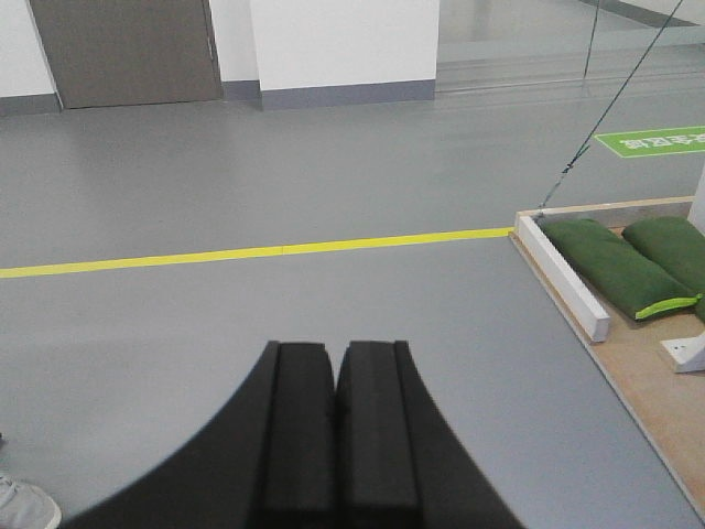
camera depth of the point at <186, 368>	1348 mm
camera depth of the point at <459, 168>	2243 mm
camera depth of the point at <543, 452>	1102 mm
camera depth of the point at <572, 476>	1056 mm
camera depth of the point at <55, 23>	2901 mm
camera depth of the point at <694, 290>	1409 mm
